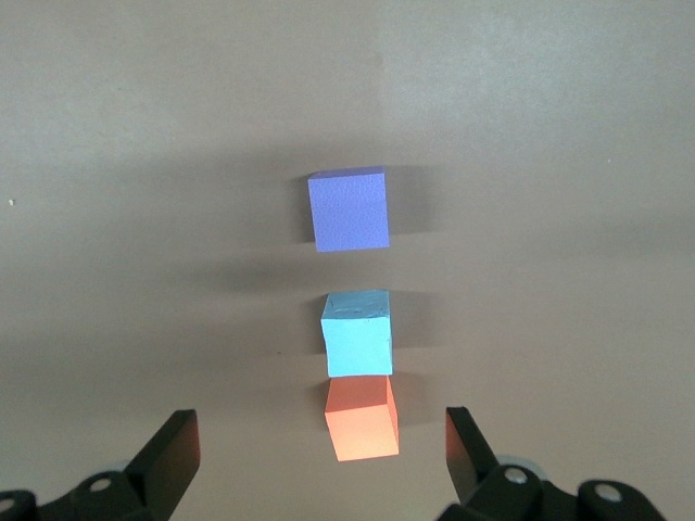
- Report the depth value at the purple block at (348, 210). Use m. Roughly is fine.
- 0.33 metres
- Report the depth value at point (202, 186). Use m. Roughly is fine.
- 0.40 metres
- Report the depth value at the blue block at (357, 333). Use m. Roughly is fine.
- 0.37 metres
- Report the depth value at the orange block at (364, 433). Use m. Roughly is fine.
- 0.40 metres
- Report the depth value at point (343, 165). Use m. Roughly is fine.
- 0.38 metres
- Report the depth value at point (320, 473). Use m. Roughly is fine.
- 0.51 metres
